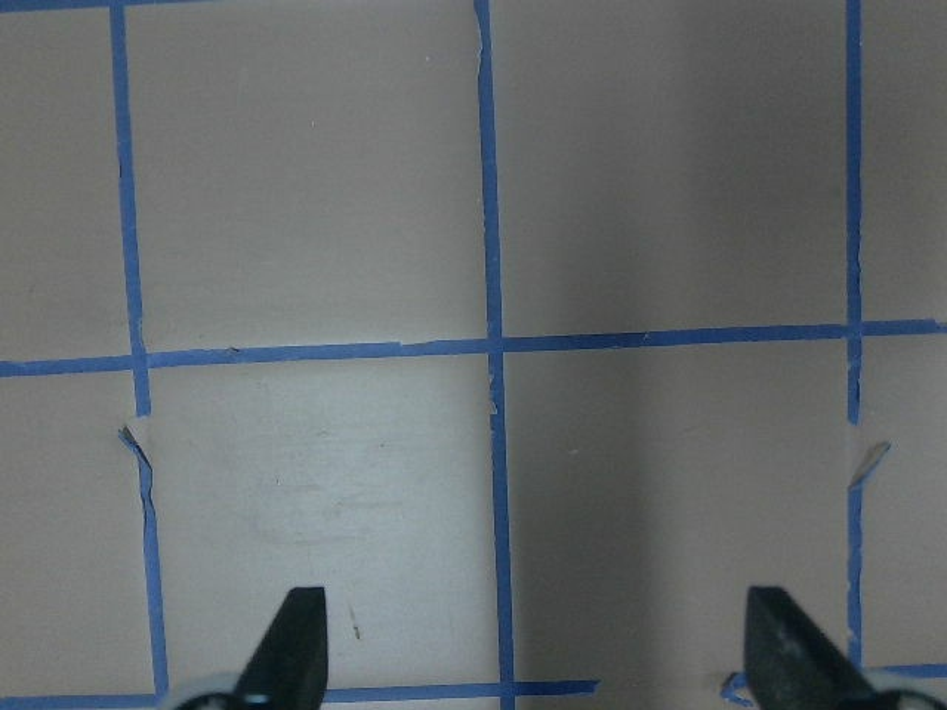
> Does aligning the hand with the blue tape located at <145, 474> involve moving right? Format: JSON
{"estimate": false}
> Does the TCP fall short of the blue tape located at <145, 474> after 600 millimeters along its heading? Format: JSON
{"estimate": false}
